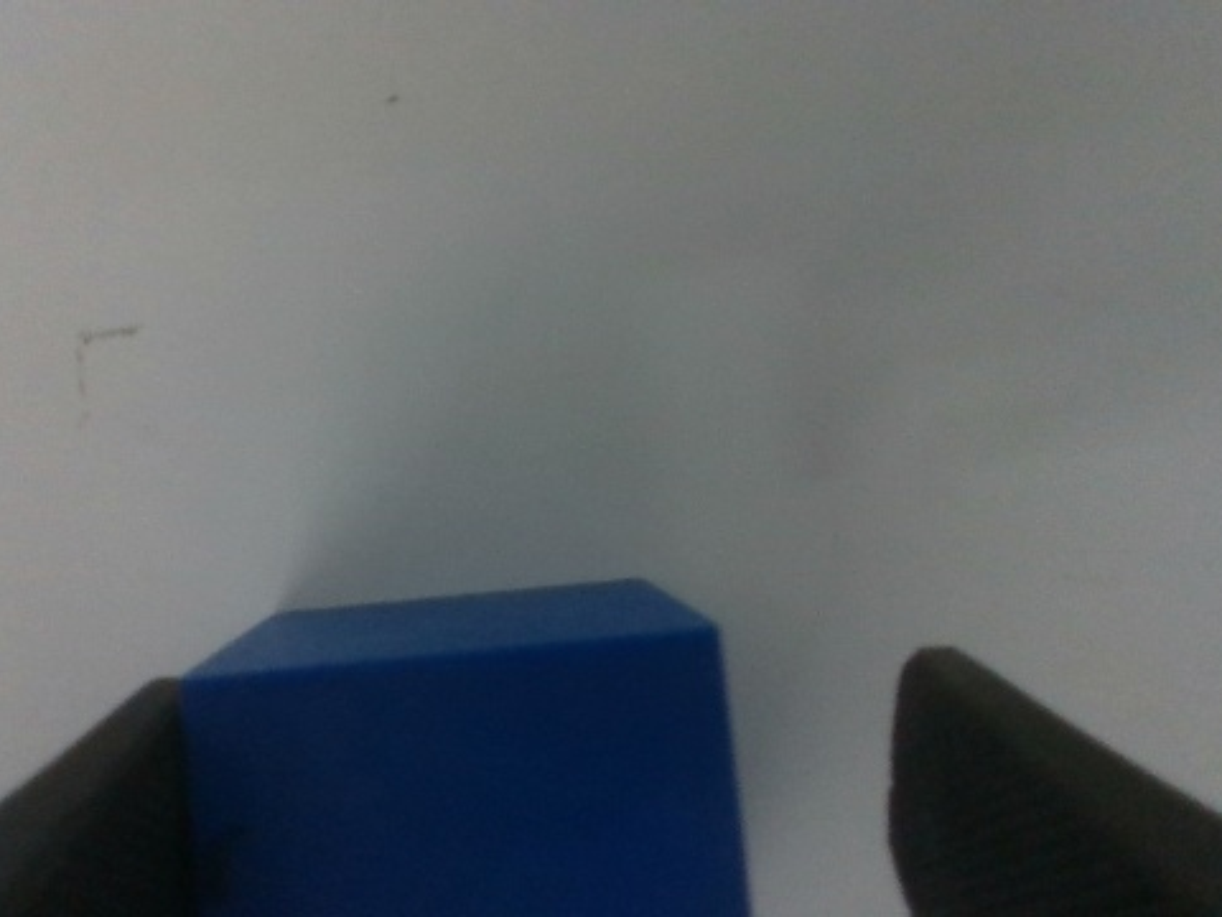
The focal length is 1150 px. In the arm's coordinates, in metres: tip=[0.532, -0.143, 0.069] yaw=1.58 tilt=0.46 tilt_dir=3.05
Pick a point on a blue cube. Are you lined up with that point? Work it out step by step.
Blue cube: pixel (462, 750)
Spot straight below the gripper: (575, 741)
Gap right in the picture ≈ -0.012 m
Gap up in the picture ≈ 0.001 m
Picture right, in the arm's axes = (cos(yaw), sin(yaw)) = (cos(1.58), sin(1.58)) = (-0.009, 1.000)
Picture up, in the arm's axes = (-sin(yaw), cos(yaw)) = (-1.000, -0.009)
Move = gap right · picture right + gap up · picture up = -0.012 · (-0.009, 1.000) + 0.001 · (-1.000, -0.009) = (-0.001, -0.012) m
Goal = tip + move = (0.532, -0.143) + (-0.001, -0.012) = (0.531, -0.155) m
Length of the move = √((-0.001)² + (-0.012)²) = 0.012 m
Lined up (within 0.02 m)? 0.012 < 0.02, so yes
